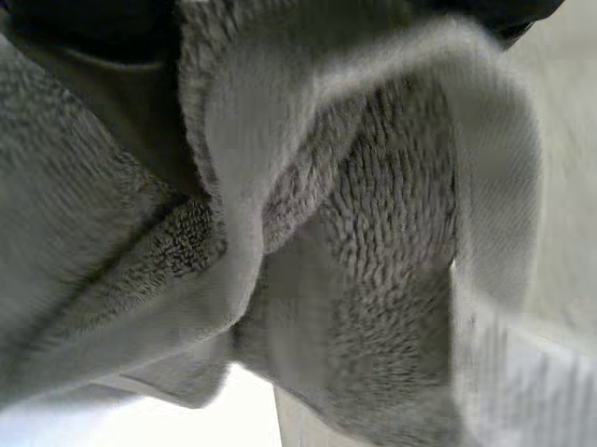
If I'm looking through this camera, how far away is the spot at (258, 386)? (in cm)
56.4 cm.
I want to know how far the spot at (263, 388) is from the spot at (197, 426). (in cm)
15.8 cm.
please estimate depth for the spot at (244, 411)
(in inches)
20.6 in.
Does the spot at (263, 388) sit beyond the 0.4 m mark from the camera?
Yes.
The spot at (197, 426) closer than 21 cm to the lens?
No.
